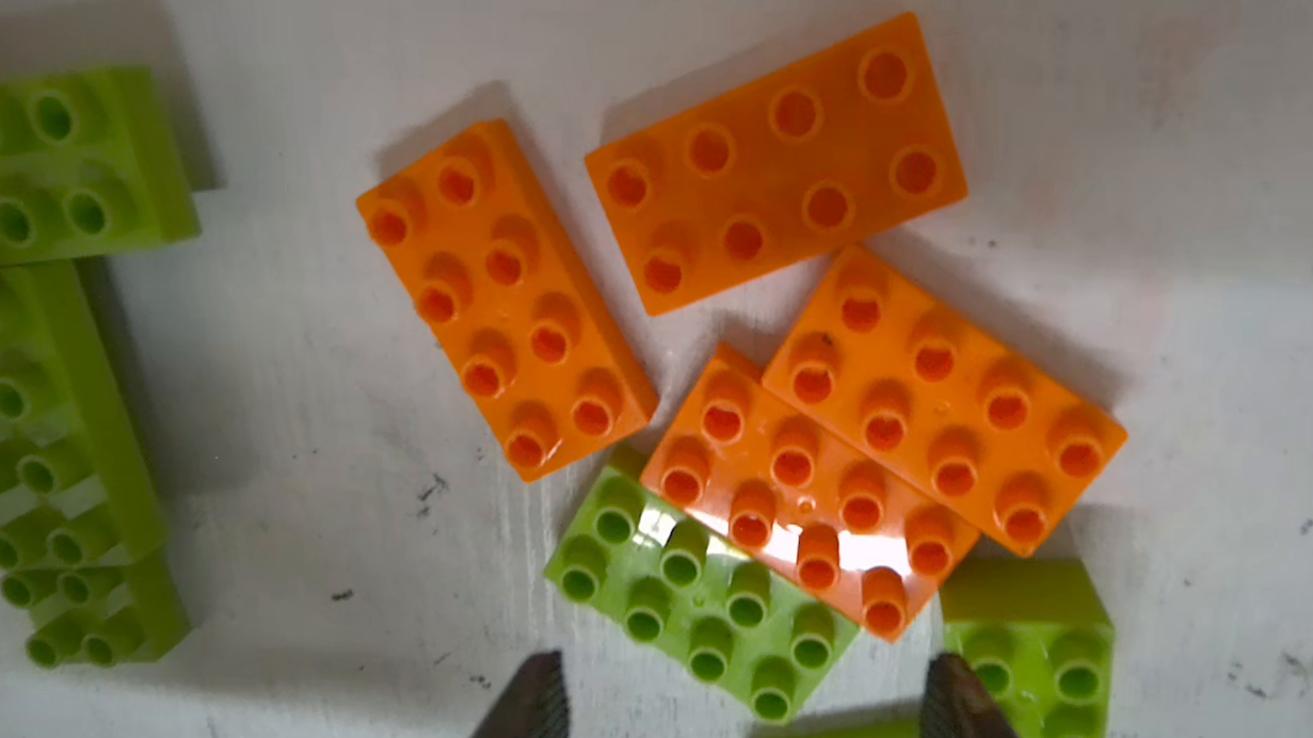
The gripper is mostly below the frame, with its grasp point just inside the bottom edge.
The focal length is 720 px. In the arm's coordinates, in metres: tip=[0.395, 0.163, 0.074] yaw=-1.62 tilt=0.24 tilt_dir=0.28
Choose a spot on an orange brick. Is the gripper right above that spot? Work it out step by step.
Orange brick: at (777, 484)
Going straight down, the gripper lands at: (761, 501)
Gap right in the picture: about 0.003 m
Gap up in the picture: about 0.002 m
Picture right, in the arm's axes = (cos(yaw), sin(yaw)) = (cos(-1.62), sin(-1.62)) = (-0.049, -0.999)
Picture up, in the arm's axes = (-sin(yaw), cos(yaw)) = (0.999, -0.049)
Move = gap right * picture right + gap up * picture up = 0.003 * (-0.049, -0.999) + 0.002 * (0.999, -0.049) = (0.002, -0.003) m
Target = tip + move = (0.395, 0.163) + (0.002, -0.003) = (0.397, 0.160) m
Distance to move = sqrt(0.002^2 + (-0.003)^2) = 0.004 m
Lined up (within 0.02 m)? 0.004 < 0.02, so yes
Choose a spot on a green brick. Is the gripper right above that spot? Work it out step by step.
Green brick: at (641, 564)
Going straight down, the gripper lands at: (761, 501)
Gap right in the picture: about -0.026 m
Gap up in the picture: about -0.018 m
Picture right, in the arm's axes = (cos(yaw), sin(yaw)) = (cos(-1.62), sin(-1.62)) = (-0.049, -0.999)
Picture up, in the arm's axes = (-sin(yaw), cos(yaw)) = (0.999, -0.049)
Move = gap right * picture right + gap up * picture up = -0.026 * (-0.049, -0.999) + (-0.018) * (0.999, -0.049) = (-0.017, 0.027) m
Target = tip + move = (0.395, 0.163) + (-0.017, 0.027) = (0.378, 0.190) m
Distance to move = sqrt((-0.017)^2 + 0.027^2) = 0.032 m
Lined up (within 0.02 m)? 0.032 >= 0.02, so no
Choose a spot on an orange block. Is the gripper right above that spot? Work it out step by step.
Orange block: at (798, 164)
Going straight down, the gripper lands at: (761, 501)
Gap right in the picture: about 0.006 m
Gap up in the picture: about 0.063 m
Picture right, in the arm's axes = (cos(yaw), sin(yaw)) = (cos(-1.62), sin(-1.62)) = (-0.049, -0.999)
Picture up, in the arm's axes = (-sin(yaw), cos(yaw)) = (0.999, -0.049)
Move = gap right * picture right + gap up * picture up = 0.006 * (-0.049, -0.999) + 0.063 * (0.999, -0.049) = (0.063, -0.009) m
Target = tip + move = (0.395, 0.163) + (0.063, -0.009) = (0.458, 0.154) m
Distance to move = sqrt(0.063^2 + (-0.009)^2) = 0.064 m
Lined up (within 0.02 m)? 0.064 >= 0.02, so no
